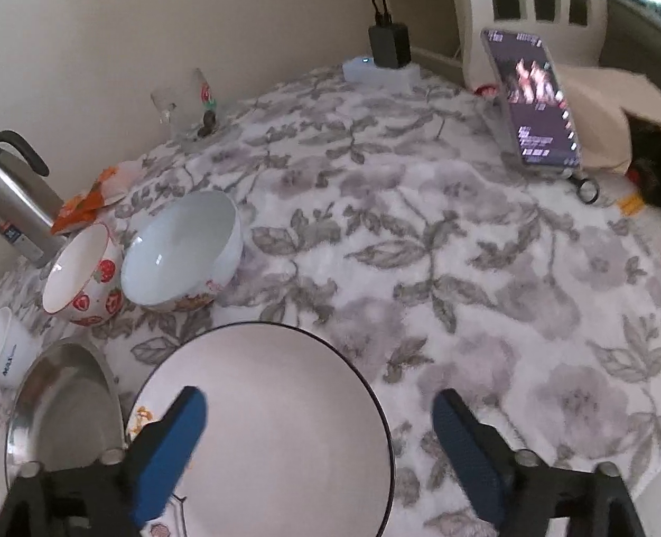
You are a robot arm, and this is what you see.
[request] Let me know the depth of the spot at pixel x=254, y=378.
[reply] 20.8 cm.
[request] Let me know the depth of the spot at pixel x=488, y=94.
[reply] 35.1 cm.
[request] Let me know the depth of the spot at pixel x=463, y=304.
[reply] 20.6 cm.
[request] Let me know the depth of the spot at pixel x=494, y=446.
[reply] 6.8 cm.
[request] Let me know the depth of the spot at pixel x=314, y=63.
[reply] 54.2 cm.
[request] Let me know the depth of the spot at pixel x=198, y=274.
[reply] 26.8 cm.
